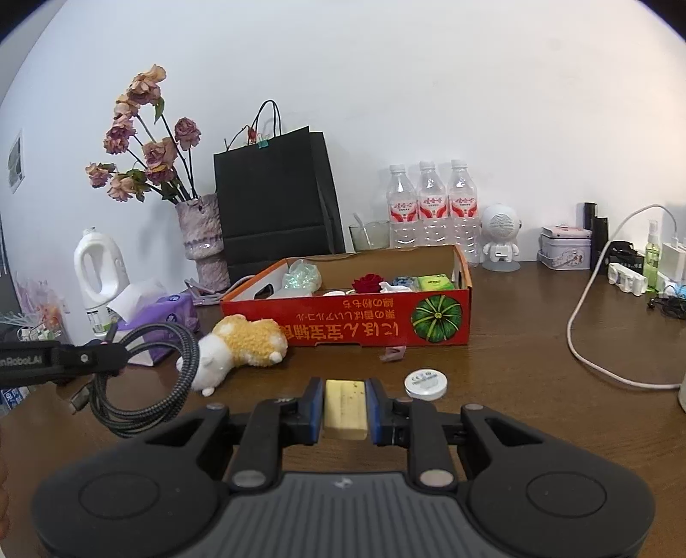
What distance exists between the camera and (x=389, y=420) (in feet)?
0.303

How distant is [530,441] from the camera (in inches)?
2.67

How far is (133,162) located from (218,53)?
44.2cm

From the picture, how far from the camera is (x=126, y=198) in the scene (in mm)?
586

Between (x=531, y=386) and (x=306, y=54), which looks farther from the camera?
(x=306, y=54)

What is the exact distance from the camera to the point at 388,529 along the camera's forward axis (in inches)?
1.69

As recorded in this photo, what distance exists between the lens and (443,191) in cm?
59.0

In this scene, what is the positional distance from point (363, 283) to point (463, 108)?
0.433 m

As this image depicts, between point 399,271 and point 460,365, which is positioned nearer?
point 460,365

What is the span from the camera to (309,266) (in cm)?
57.1

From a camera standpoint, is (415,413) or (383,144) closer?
(415,413)

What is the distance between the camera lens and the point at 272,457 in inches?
2.51

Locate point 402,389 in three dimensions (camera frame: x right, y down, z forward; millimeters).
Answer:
(57, 77, 300)

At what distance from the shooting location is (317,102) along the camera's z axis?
1.997 feet

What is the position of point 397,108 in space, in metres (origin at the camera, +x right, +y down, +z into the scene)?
(0.113, -0.425, 0.574)

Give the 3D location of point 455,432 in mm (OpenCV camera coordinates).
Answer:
(33, 36, 84)

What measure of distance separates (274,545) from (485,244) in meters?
0.666

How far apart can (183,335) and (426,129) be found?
2.021 ft

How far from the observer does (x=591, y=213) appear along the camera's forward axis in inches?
20.24

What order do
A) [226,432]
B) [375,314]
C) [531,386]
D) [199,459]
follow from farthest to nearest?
[375,314], [531,386], [226,432], [199,459]

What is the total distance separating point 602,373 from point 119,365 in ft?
1.412

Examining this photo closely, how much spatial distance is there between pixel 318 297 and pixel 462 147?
470mm

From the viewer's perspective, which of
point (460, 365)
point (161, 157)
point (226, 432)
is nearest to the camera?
point (226, 432)
